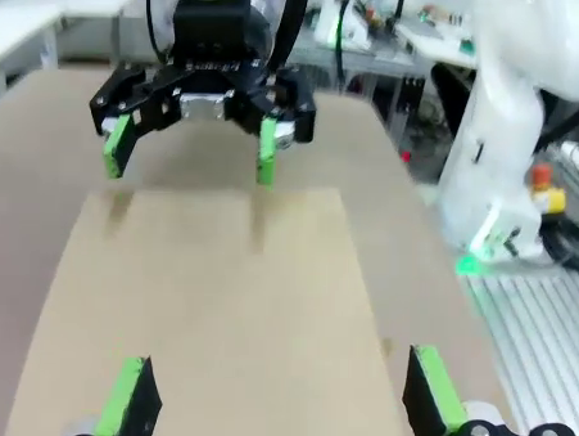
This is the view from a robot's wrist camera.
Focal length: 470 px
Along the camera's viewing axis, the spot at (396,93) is 173.5 centimeters out.
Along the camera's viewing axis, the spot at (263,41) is 34.9 centimeters out.
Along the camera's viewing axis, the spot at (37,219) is 40.1 centimeters out.
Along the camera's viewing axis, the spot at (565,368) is 54.7 centimeters out.
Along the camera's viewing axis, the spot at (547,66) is 50.3 centimeters out.
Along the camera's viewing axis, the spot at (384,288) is 41.6 centimeters out.
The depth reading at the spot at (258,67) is 32.9 centimeters.
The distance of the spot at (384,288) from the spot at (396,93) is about 146.5 centimeters.
